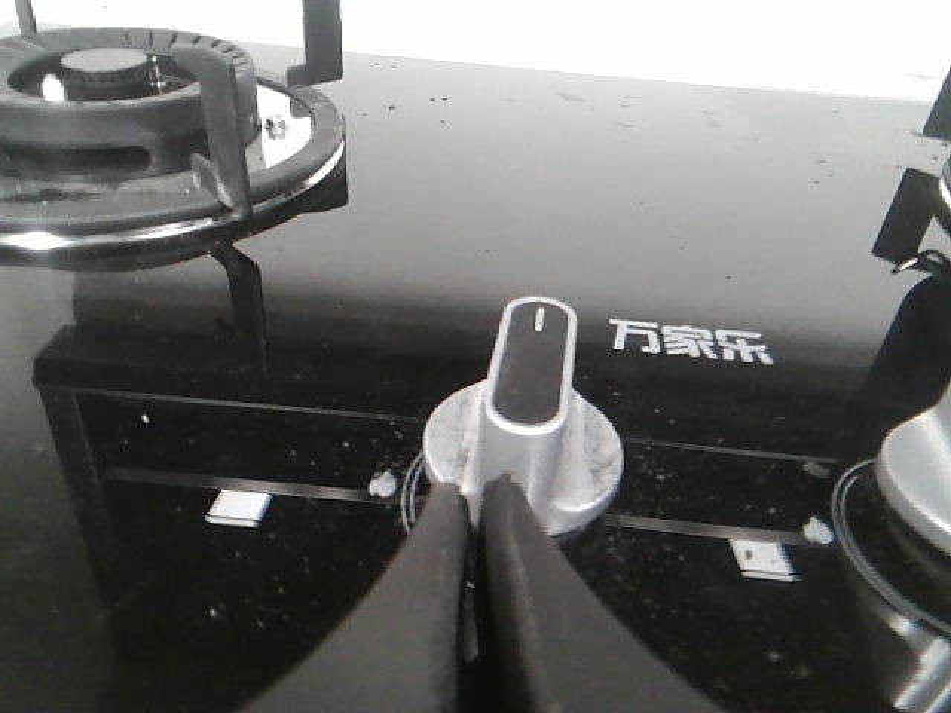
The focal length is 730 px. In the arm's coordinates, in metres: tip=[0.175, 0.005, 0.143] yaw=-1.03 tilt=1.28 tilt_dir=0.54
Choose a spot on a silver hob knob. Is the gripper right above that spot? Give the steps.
Silver hob knob: pixel (528, 409)
Where the gripper would land: (464, 648)
Error right in the picture ≈ 0.010 m
Error up in the picture ≈ 0.022 m
Picture right, in the arm's axes = (cos(yaw), sin(yaw)) = (cos(-1.03), sin(-1.03)) = (0.515, -0.857)
Picture up, in the arm's axes = (-sin(yaw), cos(yaw)) = (0.857, 0.515)
Move = error right * picture right + error up * picture up = 0.010 * (0.515, -0.857) + 0.022 * (0.857, 0.515) = (0.024, 0.003) m
Target = tip + move = (0.175, 0.005) + (0.024, 0.003) = (0.199, 0.008) m
Length of the move = sqrt(0.024^2 + 0.003^2) = 0.024 m
Lined up (within 0.02 m)? 0.024 >= 0.02, so no
